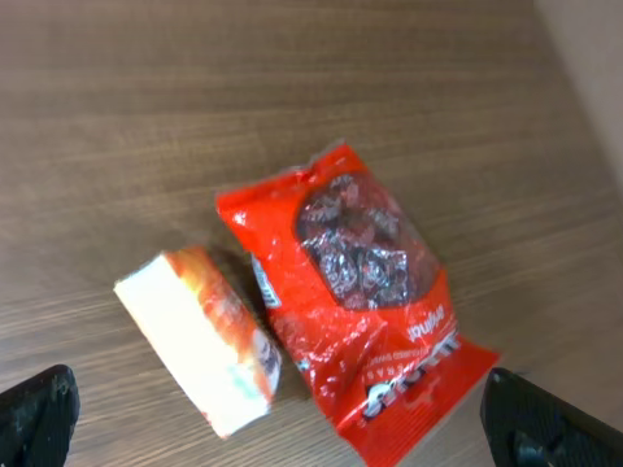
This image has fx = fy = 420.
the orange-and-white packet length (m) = 0.073
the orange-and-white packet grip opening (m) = 0.040
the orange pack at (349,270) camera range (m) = 0.204
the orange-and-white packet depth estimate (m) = 0.160
